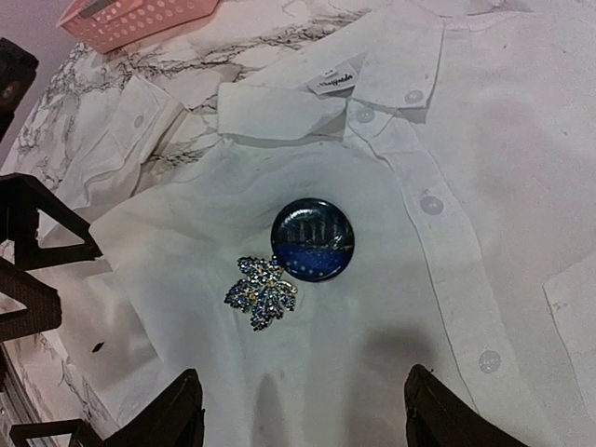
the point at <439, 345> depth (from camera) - 13.4 cm
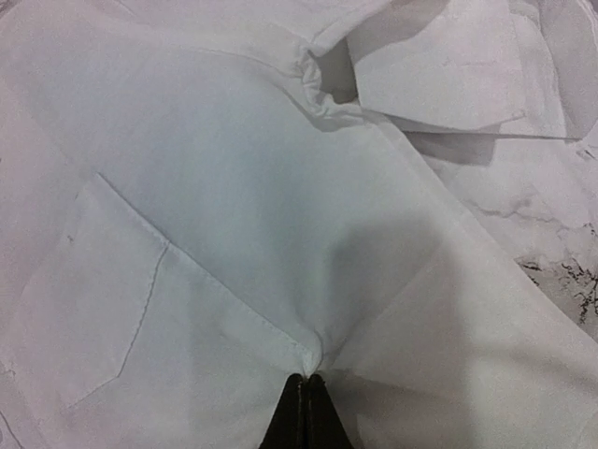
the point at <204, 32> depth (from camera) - 11.5 cm
